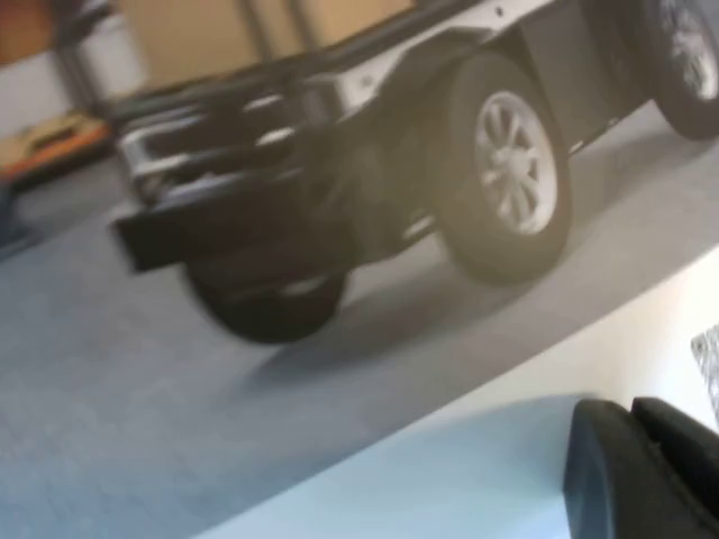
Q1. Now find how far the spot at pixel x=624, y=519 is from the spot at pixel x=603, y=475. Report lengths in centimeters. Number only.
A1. 1.4

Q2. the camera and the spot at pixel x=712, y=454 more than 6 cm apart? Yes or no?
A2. Yes

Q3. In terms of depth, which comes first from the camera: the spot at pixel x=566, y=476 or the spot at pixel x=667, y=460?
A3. spot at pixel x=667, y=460

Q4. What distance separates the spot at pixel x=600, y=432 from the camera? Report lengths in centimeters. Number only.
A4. 9.7

